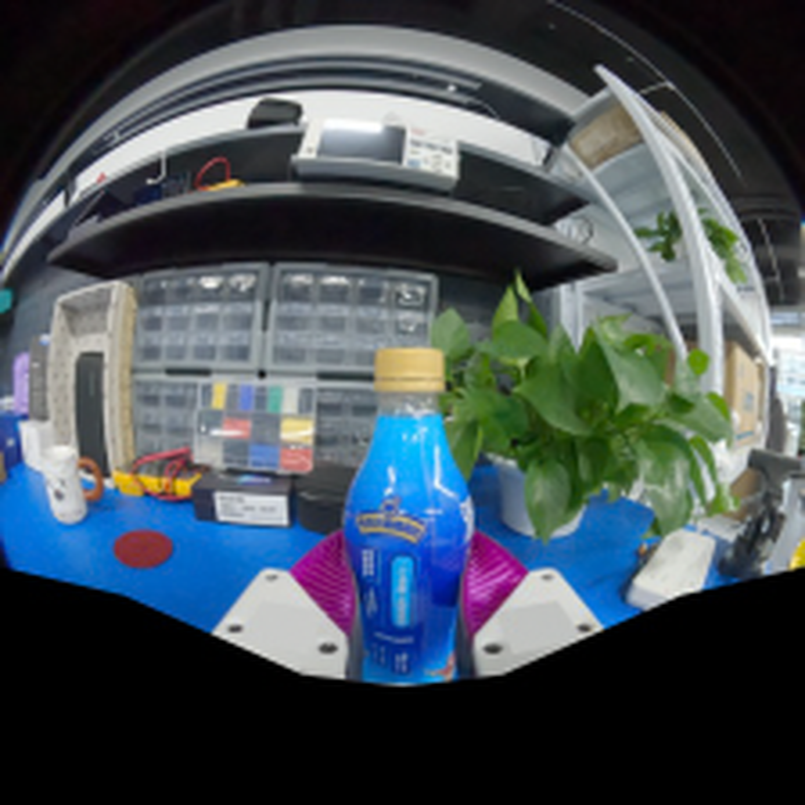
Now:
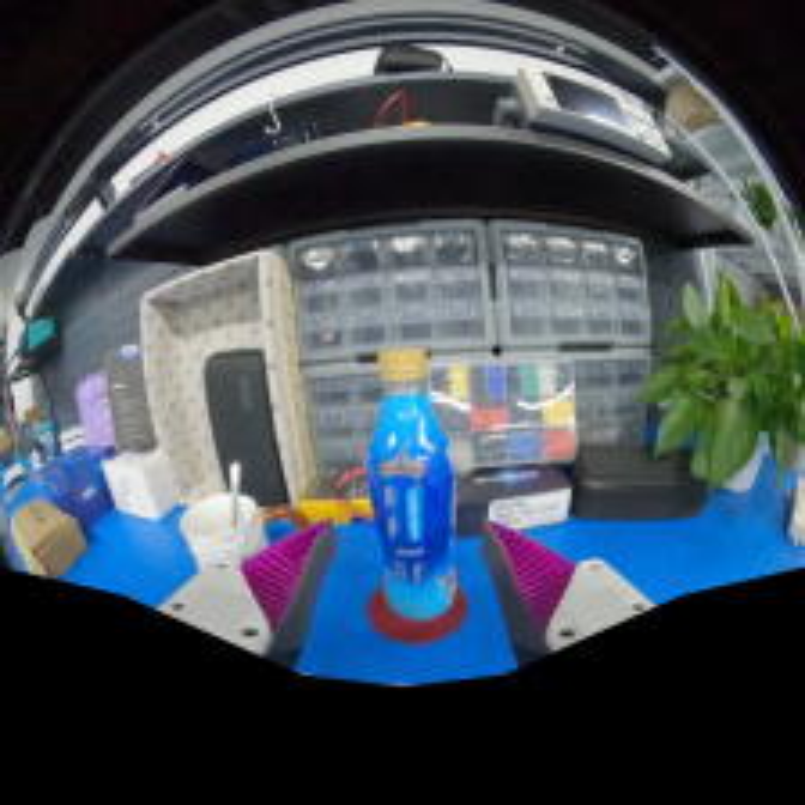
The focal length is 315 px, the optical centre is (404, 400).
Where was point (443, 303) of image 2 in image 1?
[225, 331]
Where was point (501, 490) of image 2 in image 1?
[229, 486]
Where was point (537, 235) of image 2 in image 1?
[315, 274]
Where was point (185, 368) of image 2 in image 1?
[72, 361]
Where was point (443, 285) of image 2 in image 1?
[229, 317]
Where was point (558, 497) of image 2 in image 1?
[275, 502]
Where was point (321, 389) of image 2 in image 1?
[143, 392]
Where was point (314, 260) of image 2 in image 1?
[153, 290]
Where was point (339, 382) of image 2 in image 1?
[152, 388]
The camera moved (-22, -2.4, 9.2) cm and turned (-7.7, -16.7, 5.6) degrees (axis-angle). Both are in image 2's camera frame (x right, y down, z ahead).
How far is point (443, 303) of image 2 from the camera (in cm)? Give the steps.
Match in image 1: (225, 331)
Lens distortion: too large to triangulate
Estimated depth ≈ 40.6 cm
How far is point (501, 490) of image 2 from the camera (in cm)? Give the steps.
Match in image 1: (229, 486)
Lens distortion: too large to triangulate
Estimated depth ≈ 34.0 cm
